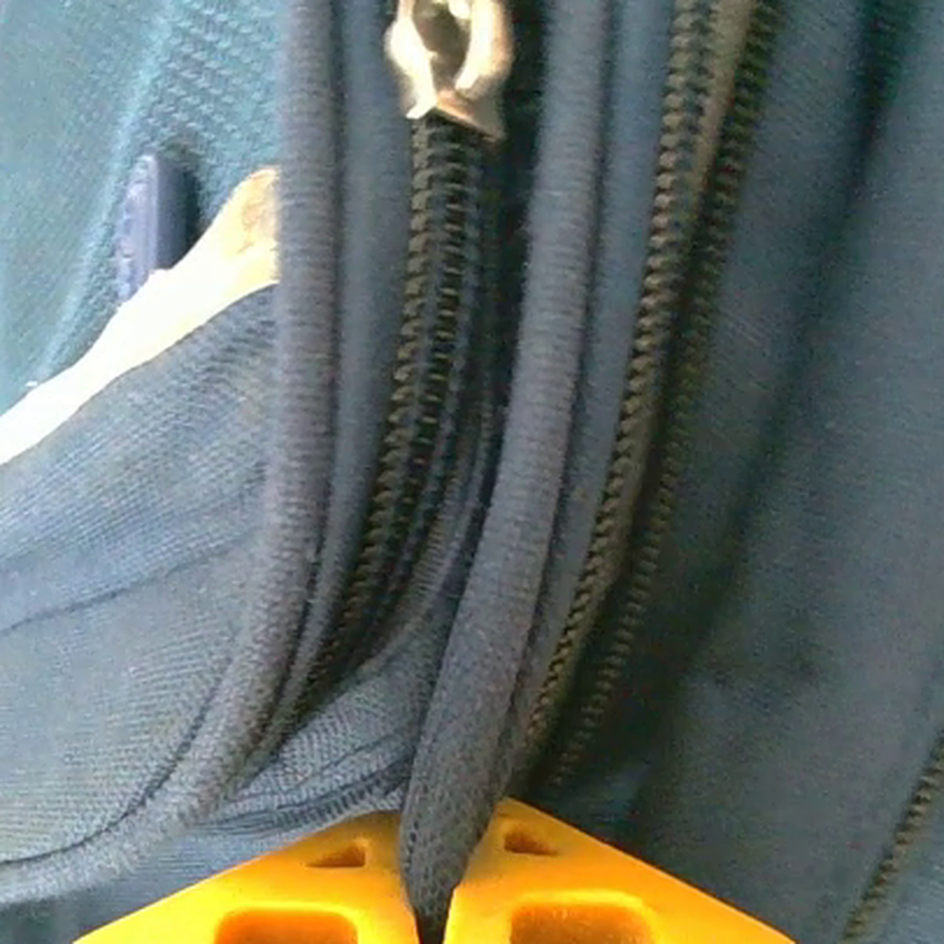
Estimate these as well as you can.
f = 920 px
**What distance separates the metal slider @ (452, 47) from the camera? Roughly is fine.**
7cm.

**What distance separates the raised fabric ridge @ (496, 645) from the camera? Roughly is fine.**
7cm.

**Where do I need to move, side to side and up and down, to be pointing at the raised fabric ridge @ (496, 645)? Roughly is fine.**
Right 0cm, then up 3cm.

**Say the move that gets the fingers lined up with the metal slider @ (452, 47). Roughly is fine.**
Right 0cm, then up 7cm.

